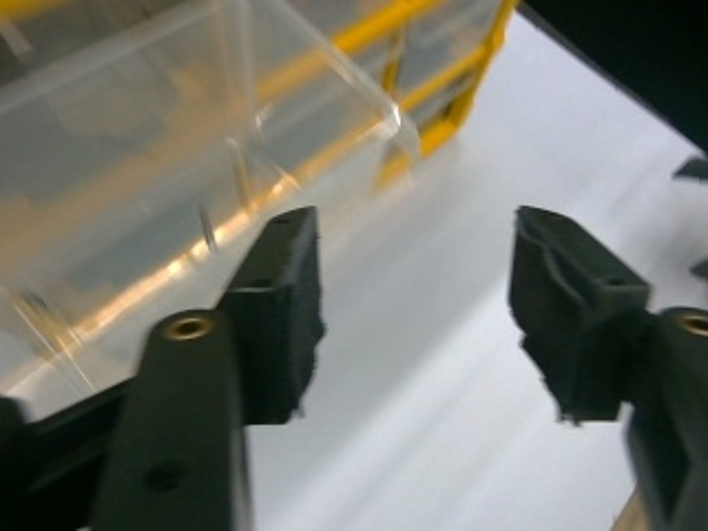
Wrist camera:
Estimate the camera's range to the point at (675, 321).
=> Roughly 2.7 in.
Depth of the point at (392, 215) from the viewer?
=> That's 18.0 in.
What's the camera depth reading for the point at (357, 370)?
=> That's 15.6 in.
Give me the range from the camera to the point at (452, 160).
=> It's roughly 19.3 in from the lens.
What is the distance between the point at (675, 321) and the point at (441, 142), measured point to point?
=> That's roughly 17.0 in.
